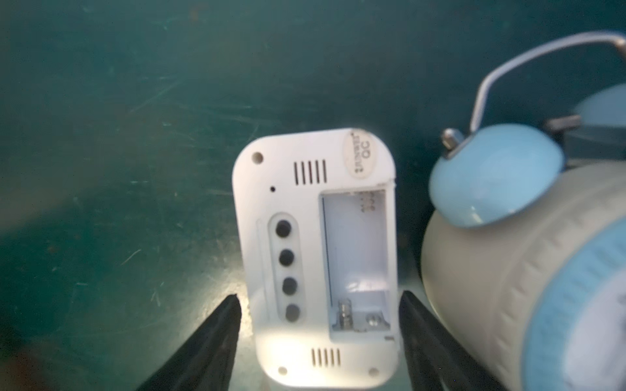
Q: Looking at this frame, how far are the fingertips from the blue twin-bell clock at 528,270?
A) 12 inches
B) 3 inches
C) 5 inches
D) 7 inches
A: B
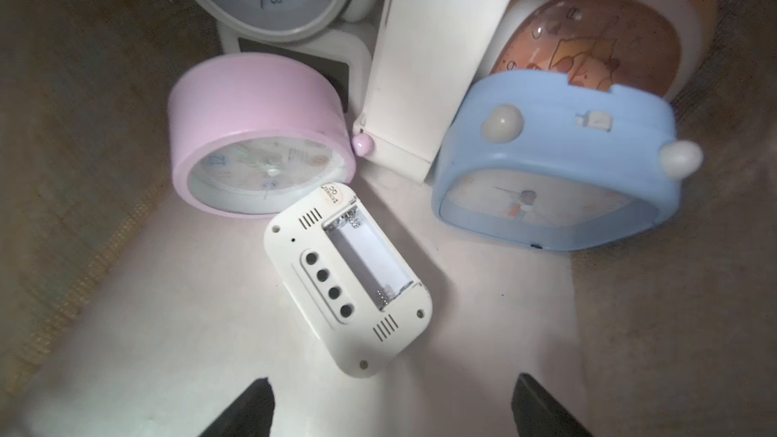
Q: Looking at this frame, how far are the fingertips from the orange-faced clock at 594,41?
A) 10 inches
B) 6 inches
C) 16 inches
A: B
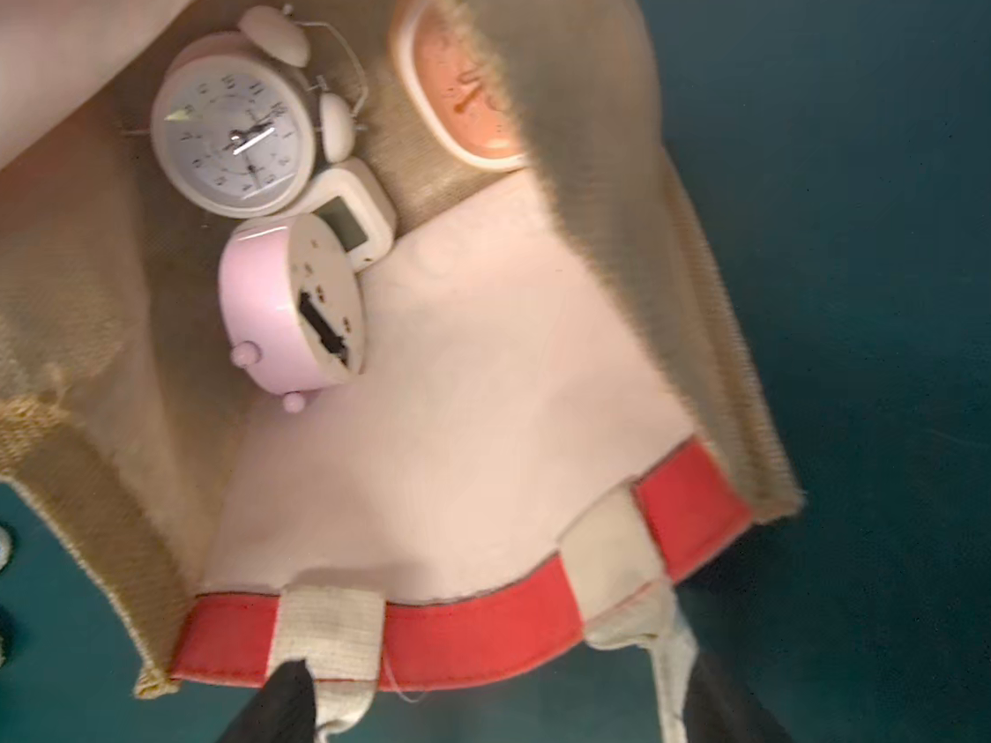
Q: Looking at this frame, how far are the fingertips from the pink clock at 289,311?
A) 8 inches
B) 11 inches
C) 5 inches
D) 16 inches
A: A
